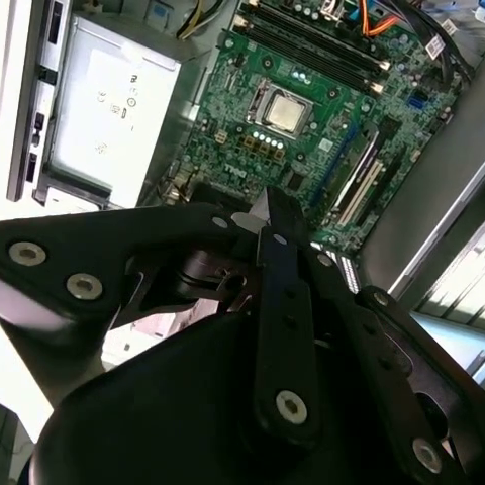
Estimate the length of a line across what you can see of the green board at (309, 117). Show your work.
Actual size ≈ 24.6 cm
Endpoints: (208, 81), (419, 157)
Apparent size = sqrt((419 - 208)^2 + (157 - 81)^2) = 224 px
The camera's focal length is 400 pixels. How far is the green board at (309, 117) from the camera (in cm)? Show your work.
Distance = focal length * actual size / apparent size = 400 * 24.6 / 224 = 43.9 cm
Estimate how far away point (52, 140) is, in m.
0.318
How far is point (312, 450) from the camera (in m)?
0.060
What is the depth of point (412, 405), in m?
0.077
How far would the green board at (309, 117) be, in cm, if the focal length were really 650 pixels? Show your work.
Distance = focal length * actual size / apparent size = 650 * 24.6 / 224 = 71.4 cm
